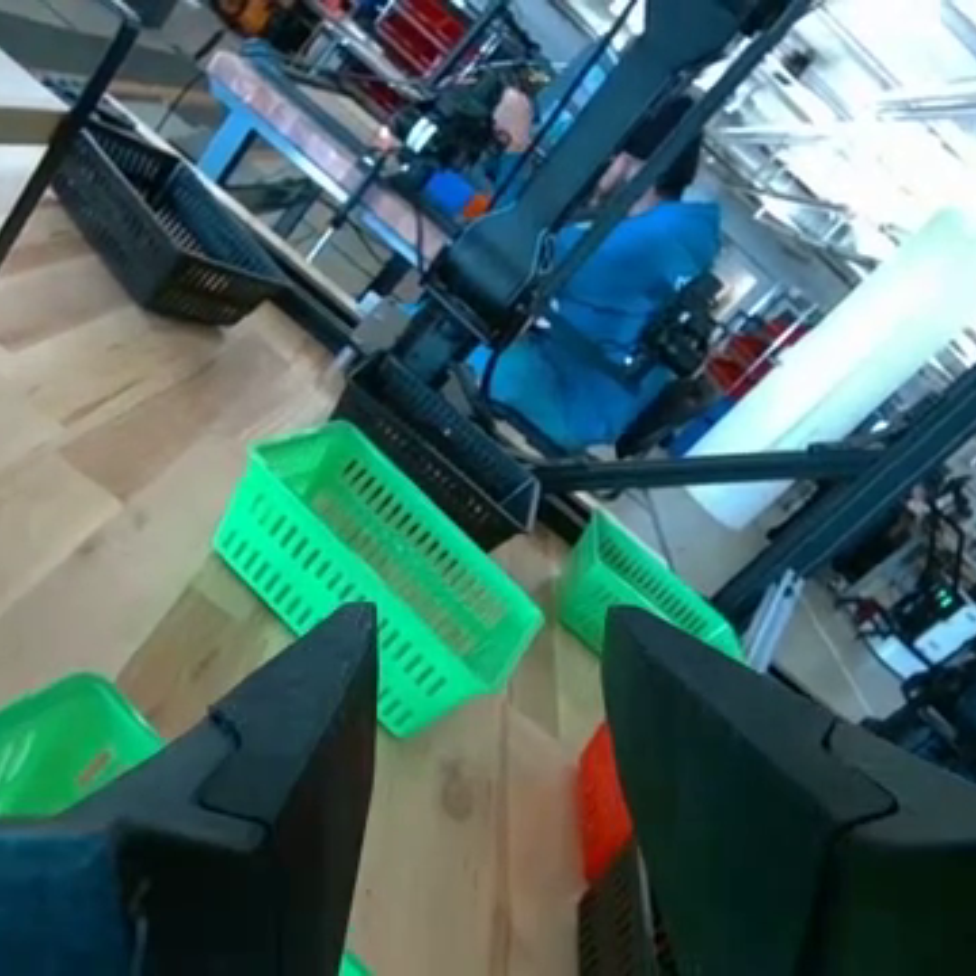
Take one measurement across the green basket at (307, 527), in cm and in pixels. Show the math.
Real size ≈ 15.1 cm
Opposite edges: (252, 450), (486, 692)
Size in the image = √((486 - 252)² + (692 - 450)²) = 337 px
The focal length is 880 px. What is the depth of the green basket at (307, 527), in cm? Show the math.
Distance from the camera = focal length × real size / size in the image = 880 × 15.1 / 337 = 39.4 cm
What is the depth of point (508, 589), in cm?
47.7
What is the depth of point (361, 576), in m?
0.384
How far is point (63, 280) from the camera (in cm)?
52.4
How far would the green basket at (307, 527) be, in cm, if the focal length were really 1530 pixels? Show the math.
Distance from the camera = focal length × real size / size in the image = 1530 × 15.1 / 337 = 68.6 cm
